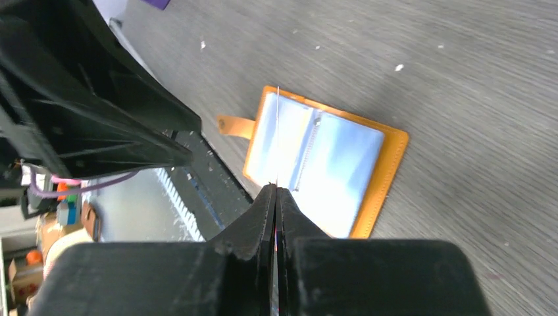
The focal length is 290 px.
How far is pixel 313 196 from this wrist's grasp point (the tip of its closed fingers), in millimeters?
110

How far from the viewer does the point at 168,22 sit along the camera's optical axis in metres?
0.45

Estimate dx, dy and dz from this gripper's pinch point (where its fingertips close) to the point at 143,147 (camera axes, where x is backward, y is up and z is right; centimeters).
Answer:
(-4.0, 2.5, -8.9)

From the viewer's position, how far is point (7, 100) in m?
0.14

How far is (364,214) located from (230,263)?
20.1 cm

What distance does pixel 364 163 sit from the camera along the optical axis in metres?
0.22

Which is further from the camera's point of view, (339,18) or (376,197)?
(339,18)

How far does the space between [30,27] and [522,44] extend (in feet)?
0.88

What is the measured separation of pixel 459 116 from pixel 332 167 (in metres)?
0.10

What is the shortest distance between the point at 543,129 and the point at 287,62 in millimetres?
204

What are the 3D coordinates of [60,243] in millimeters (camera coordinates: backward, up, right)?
(-1407, -421, -1102)

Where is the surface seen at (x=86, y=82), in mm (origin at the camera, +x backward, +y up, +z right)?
(-194, 53, -134)

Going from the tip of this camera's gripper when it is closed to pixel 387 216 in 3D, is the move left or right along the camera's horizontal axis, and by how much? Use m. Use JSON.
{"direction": "right", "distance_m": 0.086}

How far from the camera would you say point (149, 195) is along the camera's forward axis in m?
0.51

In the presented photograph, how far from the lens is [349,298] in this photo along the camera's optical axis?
0.03 meters

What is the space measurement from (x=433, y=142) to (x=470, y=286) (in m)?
0.19

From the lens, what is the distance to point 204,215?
0.39 meters

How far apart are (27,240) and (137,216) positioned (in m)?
3.75

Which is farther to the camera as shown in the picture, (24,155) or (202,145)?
(202,145)

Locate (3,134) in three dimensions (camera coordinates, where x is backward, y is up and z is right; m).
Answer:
(-0.161, 0.014, -0.158)

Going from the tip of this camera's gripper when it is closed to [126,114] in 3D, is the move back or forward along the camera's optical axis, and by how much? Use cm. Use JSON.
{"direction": "forward", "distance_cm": 2.7}

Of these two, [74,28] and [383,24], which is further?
[383,24]

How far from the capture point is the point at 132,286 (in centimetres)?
3.1

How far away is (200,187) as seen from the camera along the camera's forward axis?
398 millimetres

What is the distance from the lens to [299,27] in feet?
0.89

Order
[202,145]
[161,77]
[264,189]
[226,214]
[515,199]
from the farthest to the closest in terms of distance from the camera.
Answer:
[161,77], [202,145], [226,214], [515,199], [264,189]

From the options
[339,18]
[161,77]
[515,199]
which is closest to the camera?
[515,199]
